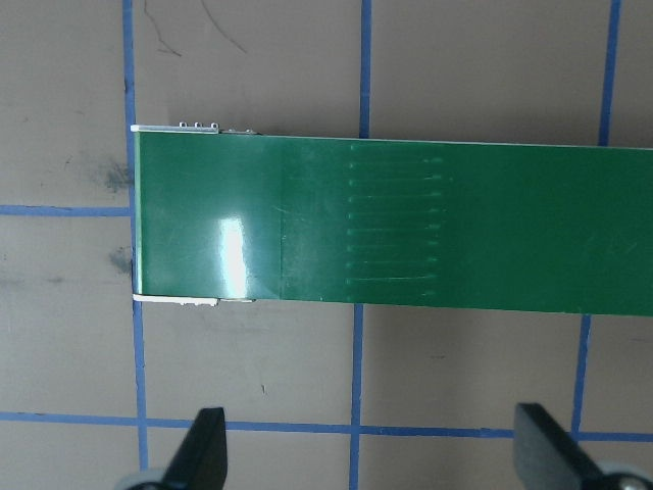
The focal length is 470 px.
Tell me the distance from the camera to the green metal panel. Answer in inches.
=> Maybe 16.9 inches.
